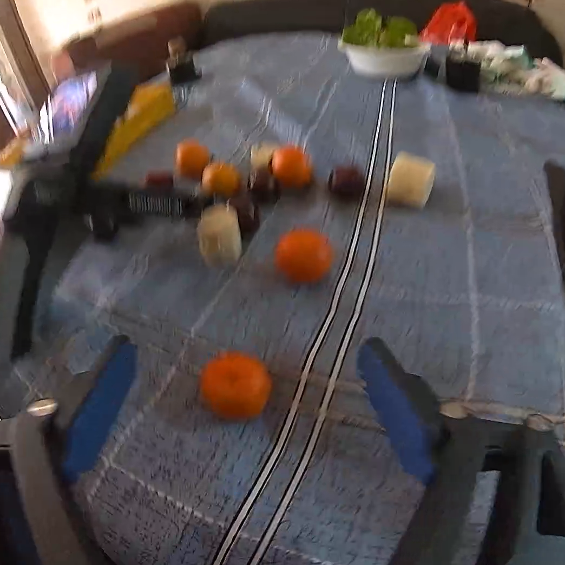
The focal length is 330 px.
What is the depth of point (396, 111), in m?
0.356
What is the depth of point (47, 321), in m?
0.228
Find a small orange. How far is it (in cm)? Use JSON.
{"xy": [234, 381], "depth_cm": 14.4}
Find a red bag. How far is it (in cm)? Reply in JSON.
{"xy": [454, 22], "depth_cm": 74.5}
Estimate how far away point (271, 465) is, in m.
0.135
